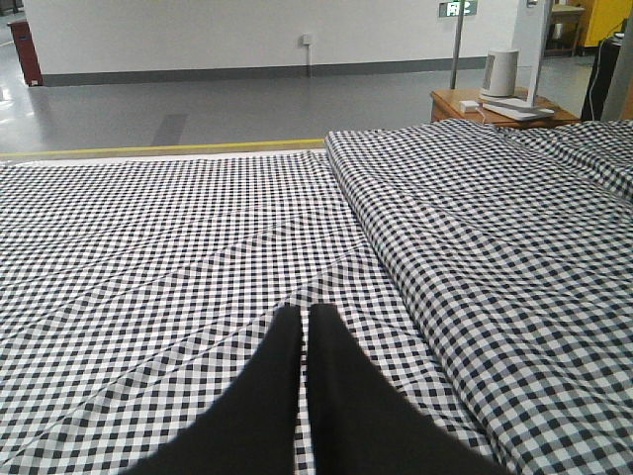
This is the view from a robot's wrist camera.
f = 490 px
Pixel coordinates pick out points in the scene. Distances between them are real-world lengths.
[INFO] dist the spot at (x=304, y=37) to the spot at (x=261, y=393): 4.94 metres.
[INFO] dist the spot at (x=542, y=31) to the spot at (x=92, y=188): 1.54 metres.
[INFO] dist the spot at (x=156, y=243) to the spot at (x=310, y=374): 1.00 metres.
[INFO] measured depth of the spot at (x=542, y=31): 1.70 metres.
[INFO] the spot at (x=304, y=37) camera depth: 4.70 metres.
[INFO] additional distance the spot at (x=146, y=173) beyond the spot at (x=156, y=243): 0.35 metres.
